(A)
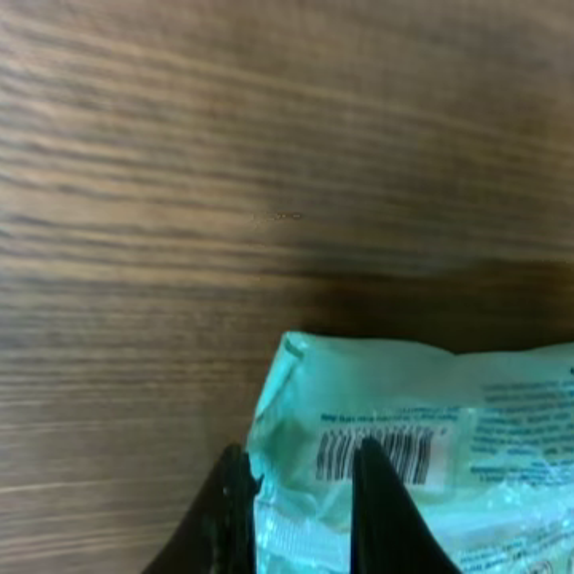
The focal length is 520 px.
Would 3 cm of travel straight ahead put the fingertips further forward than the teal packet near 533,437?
Yes
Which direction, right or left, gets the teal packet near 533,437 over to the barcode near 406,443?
Left
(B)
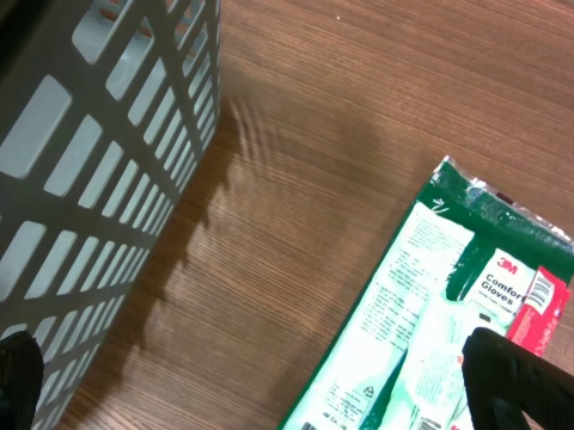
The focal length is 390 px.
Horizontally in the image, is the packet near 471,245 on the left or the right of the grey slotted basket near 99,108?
Right
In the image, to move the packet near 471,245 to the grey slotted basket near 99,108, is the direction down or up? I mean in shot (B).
Up
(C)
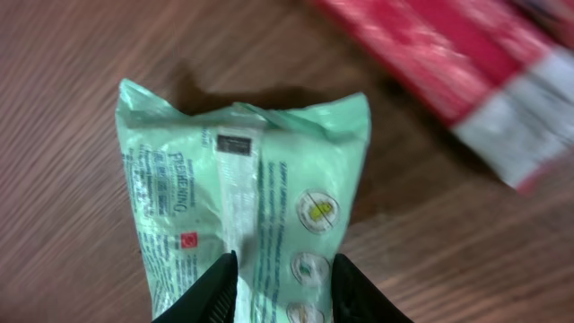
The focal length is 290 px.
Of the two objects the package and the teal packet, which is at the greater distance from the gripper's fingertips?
The package
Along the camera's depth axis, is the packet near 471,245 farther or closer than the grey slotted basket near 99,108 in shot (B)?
Farther
